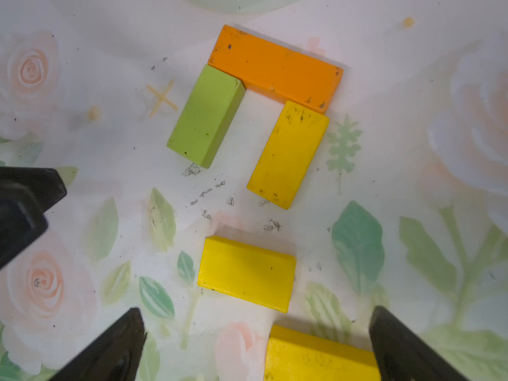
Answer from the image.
<question>by how far is the separate yellow block @ (304, 357) above or below the gripper axis in the wrist cam image
(in meters) Answer in JSON. Positive means down.</question>
<answer>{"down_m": 0.058}</answer>
<question>Robot self-check: advance 0.07 meters in gripper direction; still short of the orange block @ (276, 71)? Answer in JSON.</question>
<answer>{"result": true}</answer>
<question>Work out how far left or right the green block @ (217, 94) is from the claw. (in meters) Answer in JSON. Count right as positive.</question>
<answer>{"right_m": -0.027}</answer>
